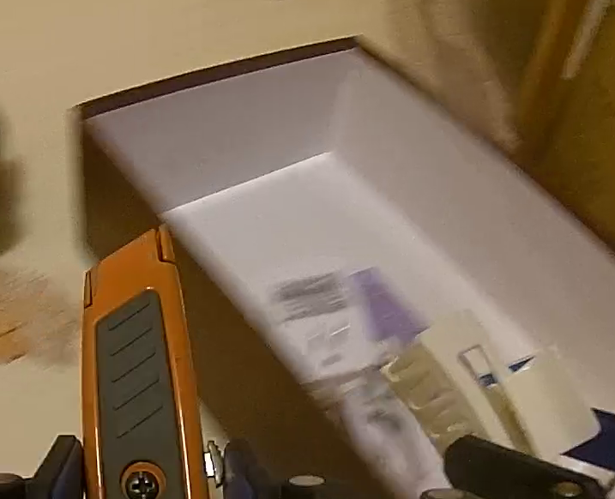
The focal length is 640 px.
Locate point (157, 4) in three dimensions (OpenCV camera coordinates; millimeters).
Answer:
(-171, -303, 730)

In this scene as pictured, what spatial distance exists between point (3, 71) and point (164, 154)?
26.8 centimetres

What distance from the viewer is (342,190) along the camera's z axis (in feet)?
1.779

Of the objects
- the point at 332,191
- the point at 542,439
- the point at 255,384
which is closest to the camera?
the point at 542,439

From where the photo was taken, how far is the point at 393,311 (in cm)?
43.6

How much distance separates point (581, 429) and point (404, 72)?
341 mm

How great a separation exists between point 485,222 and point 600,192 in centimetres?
15.5

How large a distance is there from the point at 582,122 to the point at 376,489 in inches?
19.55

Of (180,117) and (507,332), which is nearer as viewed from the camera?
(180,117)

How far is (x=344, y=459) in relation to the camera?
254mm

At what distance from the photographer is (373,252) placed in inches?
19.69

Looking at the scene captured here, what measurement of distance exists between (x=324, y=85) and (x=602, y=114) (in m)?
0.276

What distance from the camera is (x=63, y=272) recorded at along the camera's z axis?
0.415 metres

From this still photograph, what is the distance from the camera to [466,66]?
2.479 feet

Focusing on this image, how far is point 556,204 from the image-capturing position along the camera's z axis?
0.411 m

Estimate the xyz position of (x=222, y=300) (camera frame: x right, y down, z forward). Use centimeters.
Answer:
(-3.9, 2.3, 29.0)

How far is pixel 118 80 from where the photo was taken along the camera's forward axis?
59.3 centimetres

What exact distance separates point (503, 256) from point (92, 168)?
29.7 cm

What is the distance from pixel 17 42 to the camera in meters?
0.614

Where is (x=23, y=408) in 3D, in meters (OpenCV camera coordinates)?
(-0.163, 0.093, 0.337)

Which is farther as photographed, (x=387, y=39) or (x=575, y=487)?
(x=387, y=39)

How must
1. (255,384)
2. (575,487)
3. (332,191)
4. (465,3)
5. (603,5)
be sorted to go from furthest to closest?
1. (465,3)
2. (603,5)
3. (332,191)
4. (255,384)
5. (575,487)

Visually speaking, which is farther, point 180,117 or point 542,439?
point 180,117
